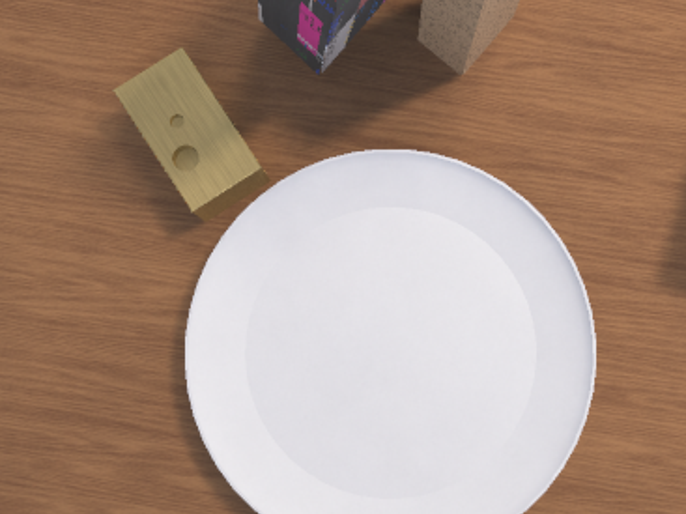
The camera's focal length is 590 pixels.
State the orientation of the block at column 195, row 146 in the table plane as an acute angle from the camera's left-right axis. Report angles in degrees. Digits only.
57
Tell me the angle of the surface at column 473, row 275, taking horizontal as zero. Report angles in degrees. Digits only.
0
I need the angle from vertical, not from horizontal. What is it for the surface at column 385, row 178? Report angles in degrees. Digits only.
68
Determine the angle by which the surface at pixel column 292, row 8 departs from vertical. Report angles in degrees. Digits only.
0
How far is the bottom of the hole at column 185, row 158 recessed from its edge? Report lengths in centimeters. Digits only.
0.6
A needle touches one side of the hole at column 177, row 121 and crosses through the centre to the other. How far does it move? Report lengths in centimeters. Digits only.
0.8
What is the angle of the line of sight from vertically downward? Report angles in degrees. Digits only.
9
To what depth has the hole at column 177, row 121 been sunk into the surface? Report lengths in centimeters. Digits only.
0.3
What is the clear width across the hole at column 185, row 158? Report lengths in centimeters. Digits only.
1.5
